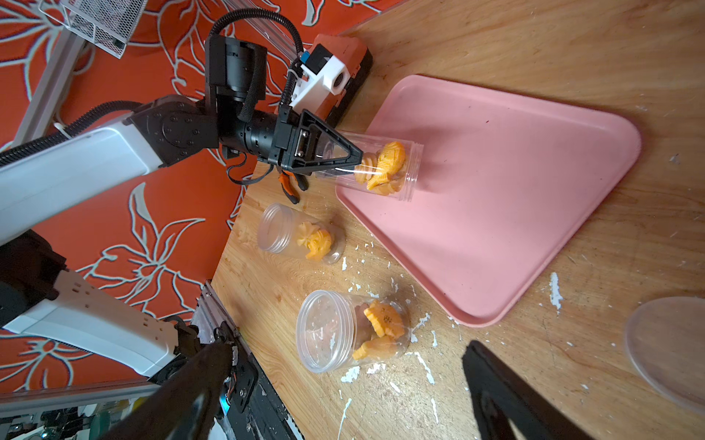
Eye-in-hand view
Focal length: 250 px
- remaining stroke from fingertips to the pink tray seen at 496,190: 0.19 m
- the pink tray seen at 496,190 offset from gripper (L/R): Right 0.16 m
